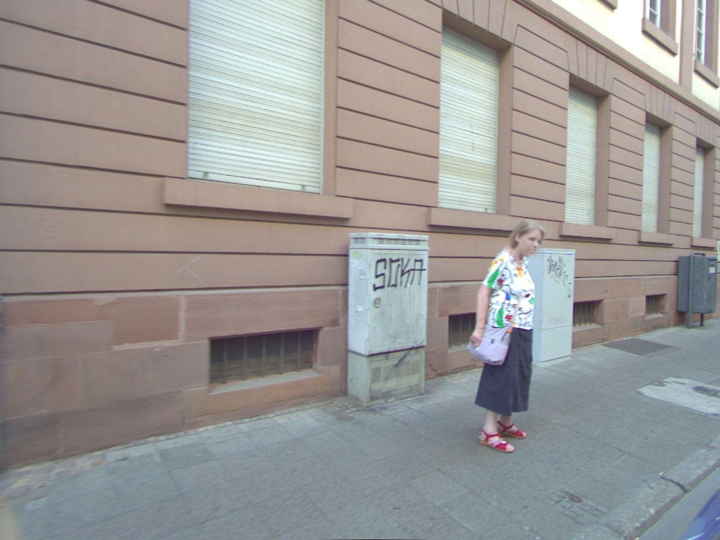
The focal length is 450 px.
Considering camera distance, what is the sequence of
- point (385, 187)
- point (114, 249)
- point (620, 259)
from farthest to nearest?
point (620, 259) > point (385, 187) > point (114, 249)

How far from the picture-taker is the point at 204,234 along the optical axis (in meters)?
3.53

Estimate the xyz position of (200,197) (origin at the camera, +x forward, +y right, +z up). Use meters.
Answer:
(3.45, -1.21, 0.53)

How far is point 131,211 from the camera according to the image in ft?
10.7

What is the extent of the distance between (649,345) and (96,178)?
25.4 ft

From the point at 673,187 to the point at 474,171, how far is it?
19.4 ft

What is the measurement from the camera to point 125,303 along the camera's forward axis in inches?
126

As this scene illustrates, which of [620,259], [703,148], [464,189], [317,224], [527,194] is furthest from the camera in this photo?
[703,148]

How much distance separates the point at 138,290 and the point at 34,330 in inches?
25.0

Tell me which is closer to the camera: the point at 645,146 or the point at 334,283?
the point at 334,283

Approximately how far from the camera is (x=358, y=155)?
436 centimetres

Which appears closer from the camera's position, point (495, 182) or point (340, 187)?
point (340, 187)

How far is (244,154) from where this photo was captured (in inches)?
156

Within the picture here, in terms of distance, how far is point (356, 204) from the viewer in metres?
4.34

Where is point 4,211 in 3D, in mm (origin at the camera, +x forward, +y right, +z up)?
(2829, -2188, 348)

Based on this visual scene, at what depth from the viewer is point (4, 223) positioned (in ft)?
9.27

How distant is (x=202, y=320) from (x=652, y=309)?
28.6ft

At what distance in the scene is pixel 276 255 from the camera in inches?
153

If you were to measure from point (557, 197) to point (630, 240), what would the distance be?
246 centimetres

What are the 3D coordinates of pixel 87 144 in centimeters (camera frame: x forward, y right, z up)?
(306, -183, 81)

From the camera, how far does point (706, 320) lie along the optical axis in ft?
30.6

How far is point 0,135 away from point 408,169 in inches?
131

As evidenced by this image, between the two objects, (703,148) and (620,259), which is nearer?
(620,259)
